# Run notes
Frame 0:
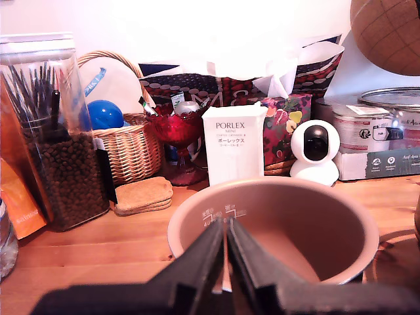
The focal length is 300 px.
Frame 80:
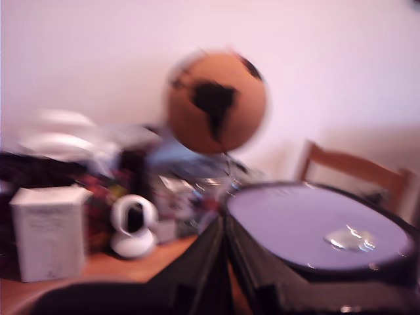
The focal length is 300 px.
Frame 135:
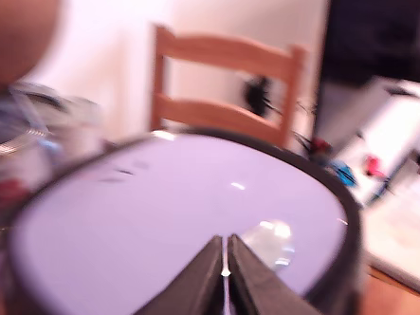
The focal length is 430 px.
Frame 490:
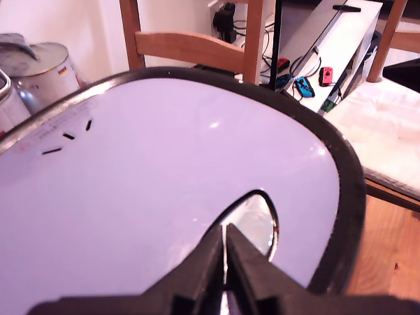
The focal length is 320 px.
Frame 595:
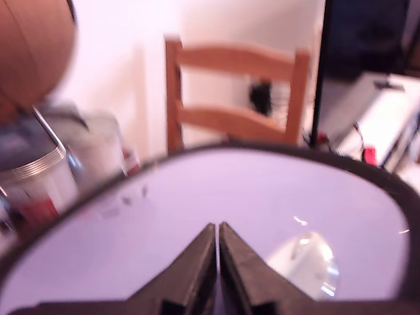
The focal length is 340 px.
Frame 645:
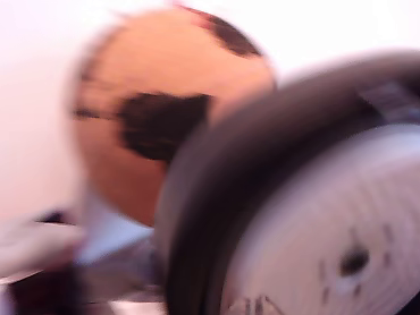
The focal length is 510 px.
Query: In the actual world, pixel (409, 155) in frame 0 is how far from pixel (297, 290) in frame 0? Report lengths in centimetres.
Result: ~50.9 centimeters
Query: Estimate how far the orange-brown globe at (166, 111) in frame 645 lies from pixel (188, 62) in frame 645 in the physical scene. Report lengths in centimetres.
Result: ~5.3 centimeters
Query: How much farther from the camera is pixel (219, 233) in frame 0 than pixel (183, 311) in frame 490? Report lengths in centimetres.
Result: 4.9 centimeters
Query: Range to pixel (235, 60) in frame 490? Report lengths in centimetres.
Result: ~54.4 centimeters
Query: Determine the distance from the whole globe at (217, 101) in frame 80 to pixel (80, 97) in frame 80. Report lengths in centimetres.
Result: ~30.4 centimeters
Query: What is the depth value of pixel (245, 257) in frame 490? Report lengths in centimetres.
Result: ~10.0 centimeters
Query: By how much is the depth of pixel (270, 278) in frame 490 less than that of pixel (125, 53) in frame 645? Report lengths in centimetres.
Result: 40.3 centimeters
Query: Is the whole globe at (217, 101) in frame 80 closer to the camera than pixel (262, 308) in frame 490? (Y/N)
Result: N
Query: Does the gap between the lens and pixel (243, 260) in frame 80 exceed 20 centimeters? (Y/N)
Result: N
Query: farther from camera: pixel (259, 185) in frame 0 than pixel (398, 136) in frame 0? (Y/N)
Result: N
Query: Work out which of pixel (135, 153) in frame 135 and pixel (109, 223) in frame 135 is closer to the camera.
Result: Pixel (109, 223) in frame 135
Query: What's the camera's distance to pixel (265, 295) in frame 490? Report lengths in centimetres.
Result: ~7.8 centimeters
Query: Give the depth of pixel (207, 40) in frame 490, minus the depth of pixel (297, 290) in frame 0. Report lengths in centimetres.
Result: 48.2 centimeters
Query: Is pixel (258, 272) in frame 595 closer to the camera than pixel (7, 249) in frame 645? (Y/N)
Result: Y
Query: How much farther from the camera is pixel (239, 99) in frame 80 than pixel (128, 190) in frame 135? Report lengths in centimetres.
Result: 26.8 centimeters
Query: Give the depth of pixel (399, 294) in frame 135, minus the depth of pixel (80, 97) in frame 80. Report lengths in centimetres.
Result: -16.9 centimeters
